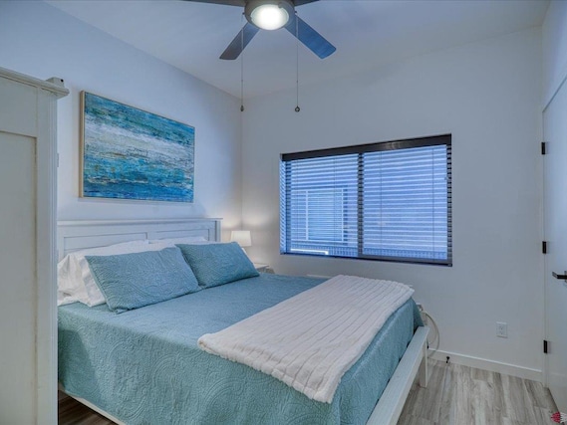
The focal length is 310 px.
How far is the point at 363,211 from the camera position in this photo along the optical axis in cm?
329

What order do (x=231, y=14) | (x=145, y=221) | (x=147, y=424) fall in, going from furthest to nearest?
(x=145, y=221)
(x=231, y=14)
(x=147, y=424)

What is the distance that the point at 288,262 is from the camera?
3.70 m

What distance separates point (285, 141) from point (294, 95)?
541 millimetres

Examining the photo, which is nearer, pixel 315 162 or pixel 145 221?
pixel 145 221

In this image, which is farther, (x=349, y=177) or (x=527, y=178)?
(x=349, y=177)

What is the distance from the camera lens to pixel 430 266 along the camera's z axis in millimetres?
2850

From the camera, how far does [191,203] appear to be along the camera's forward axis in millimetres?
3371

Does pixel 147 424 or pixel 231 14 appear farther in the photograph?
pixel 231 14

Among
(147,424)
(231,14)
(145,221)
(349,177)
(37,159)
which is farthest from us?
(349,177)

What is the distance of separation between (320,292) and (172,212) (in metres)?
1.75

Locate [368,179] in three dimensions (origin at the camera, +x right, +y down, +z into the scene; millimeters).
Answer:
(889, -344, 3260)

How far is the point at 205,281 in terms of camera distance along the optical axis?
2.51 metres

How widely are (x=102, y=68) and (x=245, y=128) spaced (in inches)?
69.6

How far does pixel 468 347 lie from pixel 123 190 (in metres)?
3.26

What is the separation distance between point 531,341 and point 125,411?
2.87m

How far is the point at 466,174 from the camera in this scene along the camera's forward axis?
2.70 meters

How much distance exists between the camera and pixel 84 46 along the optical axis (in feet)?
8.03

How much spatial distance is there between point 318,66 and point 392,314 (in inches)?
95.8

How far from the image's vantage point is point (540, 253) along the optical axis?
238cm

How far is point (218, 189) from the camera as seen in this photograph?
3732 millimetres

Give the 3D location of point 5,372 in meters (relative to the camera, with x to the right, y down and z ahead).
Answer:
(-0.77, 0.45, 0.90)

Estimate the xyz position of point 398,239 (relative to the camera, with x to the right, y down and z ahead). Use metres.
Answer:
(1.14, 0.27, 3.08)
